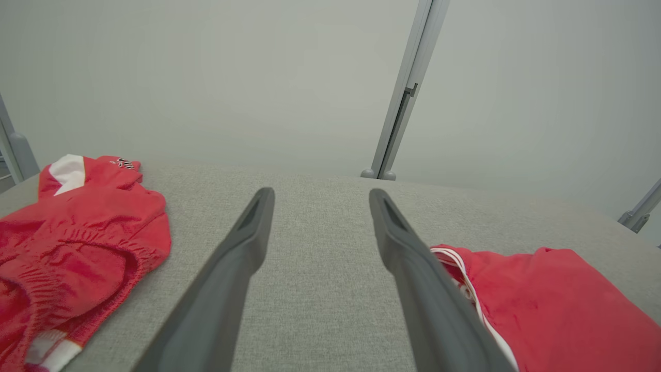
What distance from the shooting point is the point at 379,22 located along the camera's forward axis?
56.9 cm

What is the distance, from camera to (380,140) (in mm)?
718

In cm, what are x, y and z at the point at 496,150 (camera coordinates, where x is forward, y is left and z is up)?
(76.3, -50.8, 8.7)

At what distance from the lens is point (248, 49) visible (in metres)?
0.58

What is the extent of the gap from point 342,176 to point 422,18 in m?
0.43

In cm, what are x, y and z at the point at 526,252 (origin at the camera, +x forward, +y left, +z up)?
(32.8, -26.2, -9.7)

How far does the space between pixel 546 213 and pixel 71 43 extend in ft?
3.46

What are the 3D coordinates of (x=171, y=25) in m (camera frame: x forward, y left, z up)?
(0.540, 0.348, 0.339)

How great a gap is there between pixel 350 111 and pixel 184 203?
0.48 m

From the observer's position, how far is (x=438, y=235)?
13.02 inches

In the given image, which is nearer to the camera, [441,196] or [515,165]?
[441,196]

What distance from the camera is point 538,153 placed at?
77.4 cm

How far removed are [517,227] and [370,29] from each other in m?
0.50

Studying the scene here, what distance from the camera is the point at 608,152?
0.78 meters

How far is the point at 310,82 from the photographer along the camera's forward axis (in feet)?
2.05

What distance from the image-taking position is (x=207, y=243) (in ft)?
0.85

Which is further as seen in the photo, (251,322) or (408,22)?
(408,22)

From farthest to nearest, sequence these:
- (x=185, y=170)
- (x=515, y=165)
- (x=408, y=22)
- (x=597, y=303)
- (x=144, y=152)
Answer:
(x=515, y=165) > (x=144, y=152) > (x=408, y=22) > (x=185, y=170) > (x=597, y=303)

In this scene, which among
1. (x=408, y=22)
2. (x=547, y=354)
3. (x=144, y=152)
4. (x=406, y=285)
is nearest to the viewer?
(x=406, y=285)

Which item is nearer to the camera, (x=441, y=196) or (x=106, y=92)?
(x=441, y=196)

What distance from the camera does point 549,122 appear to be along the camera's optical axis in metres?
0.72

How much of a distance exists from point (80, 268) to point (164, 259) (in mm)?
65

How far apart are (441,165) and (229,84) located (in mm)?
642
